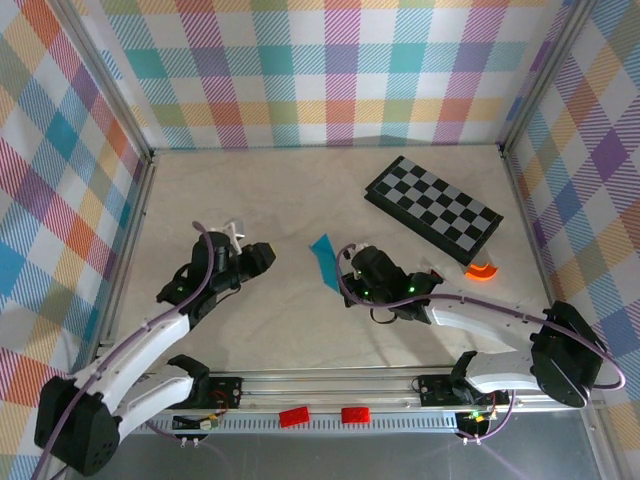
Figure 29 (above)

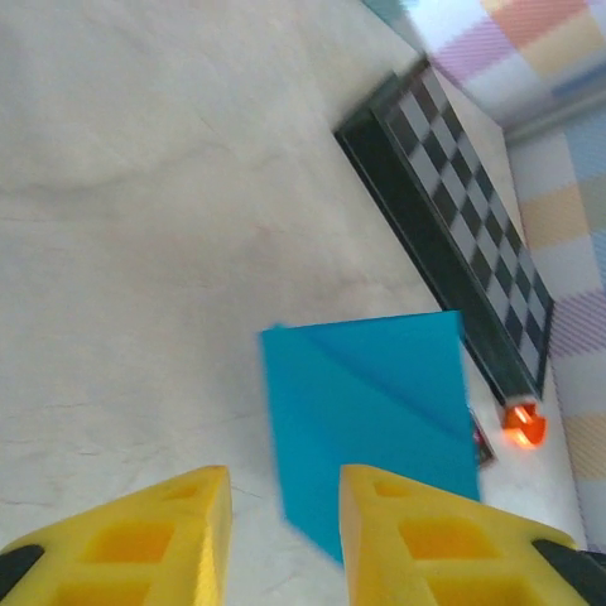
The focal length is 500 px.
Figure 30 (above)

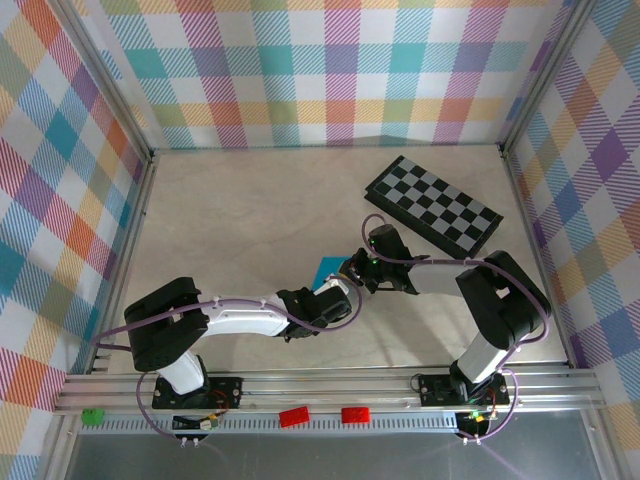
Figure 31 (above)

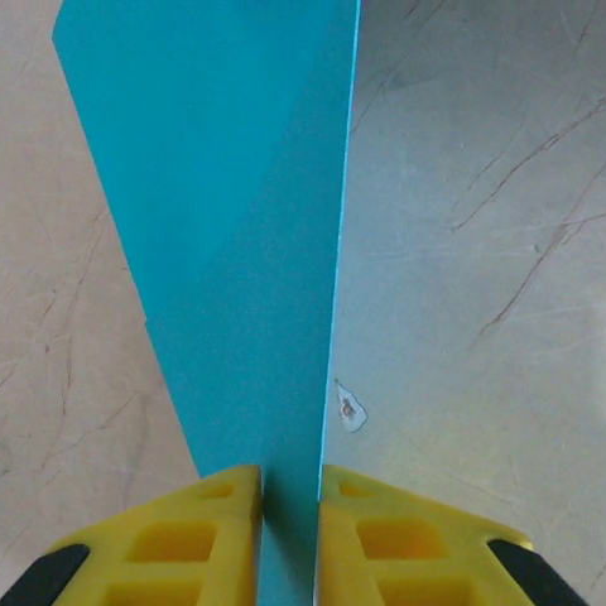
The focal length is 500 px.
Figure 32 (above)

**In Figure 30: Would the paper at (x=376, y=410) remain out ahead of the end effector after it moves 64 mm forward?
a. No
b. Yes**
b.

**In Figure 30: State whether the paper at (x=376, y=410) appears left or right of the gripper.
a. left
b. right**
b.

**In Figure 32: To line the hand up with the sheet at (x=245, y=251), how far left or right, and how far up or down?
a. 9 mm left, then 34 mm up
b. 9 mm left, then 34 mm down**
a.

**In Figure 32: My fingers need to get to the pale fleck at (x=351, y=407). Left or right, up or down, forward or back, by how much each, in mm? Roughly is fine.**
15 mm right, then 4 mm up, then 21 mm forward

